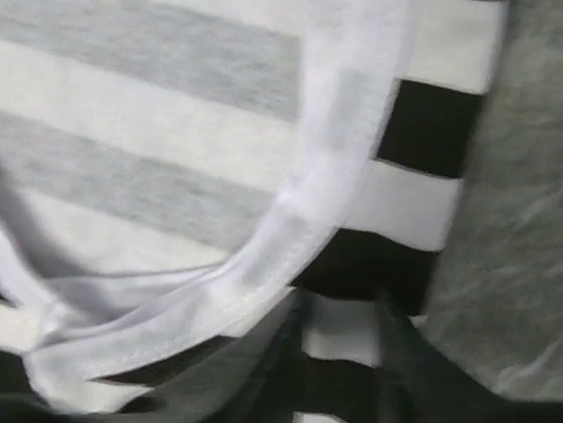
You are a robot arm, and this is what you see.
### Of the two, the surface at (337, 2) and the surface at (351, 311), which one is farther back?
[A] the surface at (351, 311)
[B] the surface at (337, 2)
A

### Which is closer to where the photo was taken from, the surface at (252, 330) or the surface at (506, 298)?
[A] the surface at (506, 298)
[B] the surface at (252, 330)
B

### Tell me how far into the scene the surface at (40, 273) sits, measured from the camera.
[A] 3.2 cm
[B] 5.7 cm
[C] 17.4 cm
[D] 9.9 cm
C

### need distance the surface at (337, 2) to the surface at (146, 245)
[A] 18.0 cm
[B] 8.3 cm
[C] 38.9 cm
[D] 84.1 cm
B

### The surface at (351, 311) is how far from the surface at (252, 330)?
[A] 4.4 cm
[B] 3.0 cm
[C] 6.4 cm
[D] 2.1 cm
A

